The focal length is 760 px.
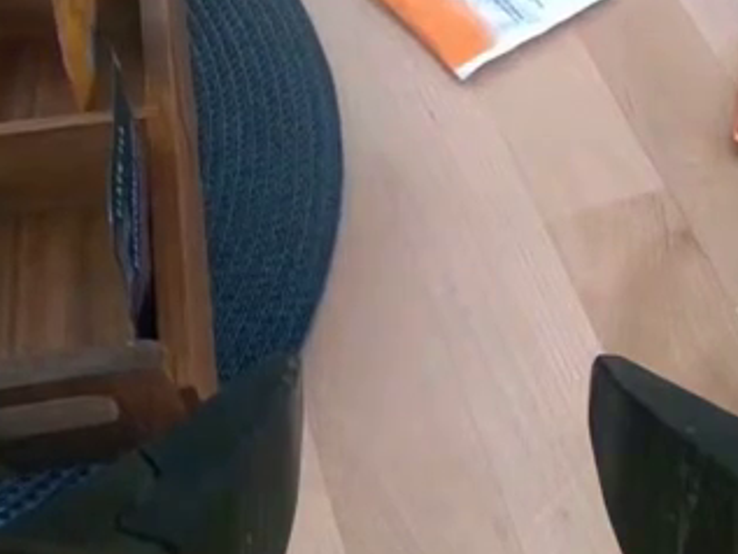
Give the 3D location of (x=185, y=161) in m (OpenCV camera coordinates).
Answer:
(-0.053, -0.033, 0.220)

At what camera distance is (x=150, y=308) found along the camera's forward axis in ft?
0.59

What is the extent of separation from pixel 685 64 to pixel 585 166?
6.7 cm

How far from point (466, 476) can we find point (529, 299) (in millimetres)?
61

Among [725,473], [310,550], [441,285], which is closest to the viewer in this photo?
[725,473]

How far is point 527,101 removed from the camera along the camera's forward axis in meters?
0.28

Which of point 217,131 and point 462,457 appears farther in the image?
point 217,131

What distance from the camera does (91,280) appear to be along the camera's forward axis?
23.1 centimetres

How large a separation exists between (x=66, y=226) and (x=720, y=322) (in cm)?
20.9

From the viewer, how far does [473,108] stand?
0.902 feet

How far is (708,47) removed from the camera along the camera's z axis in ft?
0.95

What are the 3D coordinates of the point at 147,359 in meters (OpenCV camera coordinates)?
(-0.046, 0.017, 0.160)

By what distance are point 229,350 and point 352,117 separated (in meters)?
0.10

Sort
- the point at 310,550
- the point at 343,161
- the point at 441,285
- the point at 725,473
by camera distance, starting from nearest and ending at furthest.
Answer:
the point at 725,473 → the point at 310,550 → the point at 441,285 → the point at 343,161

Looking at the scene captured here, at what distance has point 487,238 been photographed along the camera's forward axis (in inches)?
9.85

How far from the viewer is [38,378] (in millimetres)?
157

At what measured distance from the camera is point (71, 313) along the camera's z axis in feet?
0.74

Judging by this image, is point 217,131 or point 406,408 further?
point 217,131

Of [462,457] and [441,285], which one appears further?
[441,285]

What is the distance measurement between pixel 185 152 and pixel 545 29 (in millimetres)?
151

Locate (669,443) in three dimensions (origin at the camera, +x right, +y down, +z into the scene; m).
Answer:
(0.033, 0.018, 0.082)

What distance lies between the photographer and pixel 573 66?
285 millimetres

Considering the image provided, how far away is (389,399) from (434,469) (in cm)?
2.4
